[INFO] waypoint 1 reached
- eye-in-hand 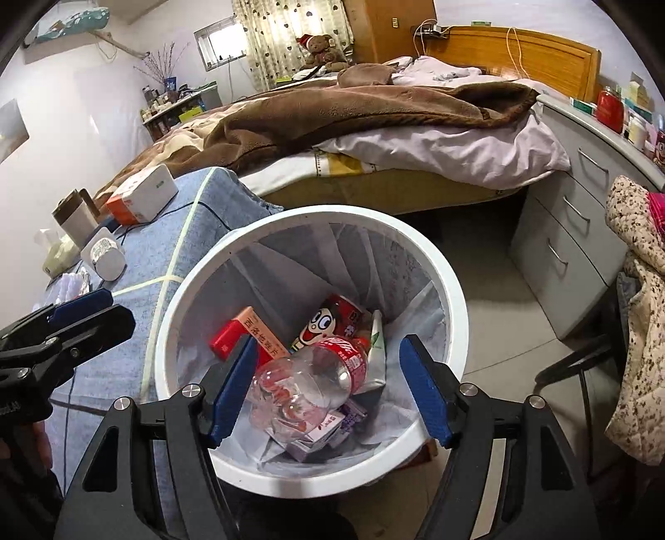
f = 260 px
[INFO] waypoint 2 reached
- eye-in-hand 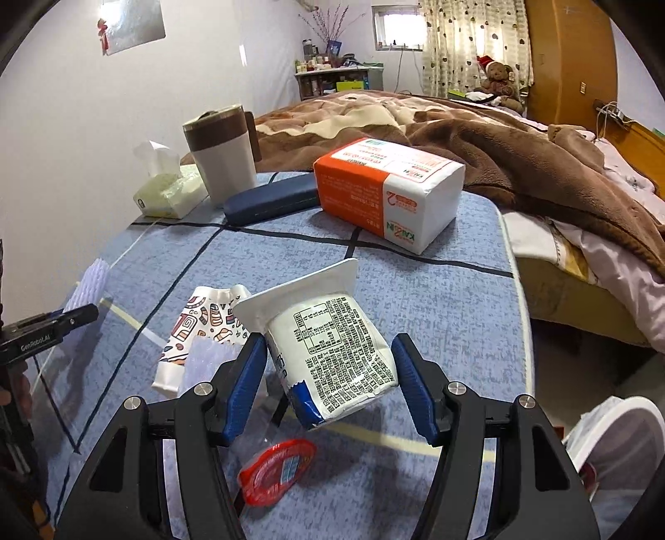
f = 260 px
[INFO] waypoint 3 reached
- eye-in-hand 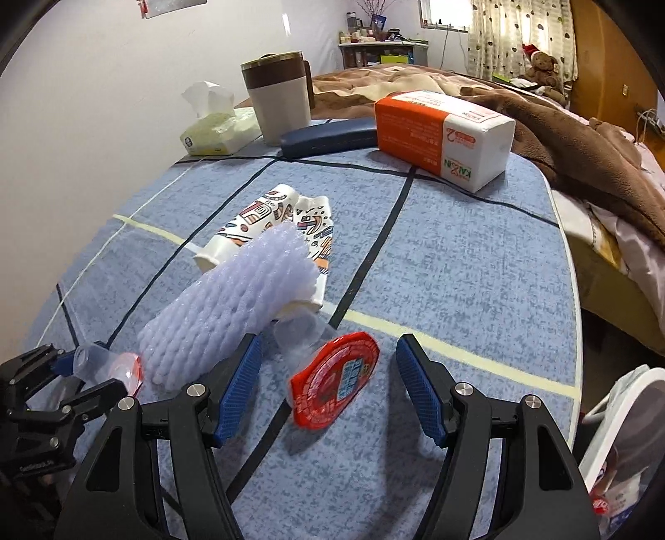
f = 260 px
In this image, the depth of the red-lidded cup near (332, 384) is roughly 9.3 cm.
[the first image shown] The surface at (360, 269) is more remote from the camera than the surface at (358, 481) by 17.2 cm.
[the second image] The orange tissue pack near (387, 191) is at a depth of 19.8 cm.
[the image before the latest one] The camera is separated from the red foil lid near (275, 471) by 9.3 cm.
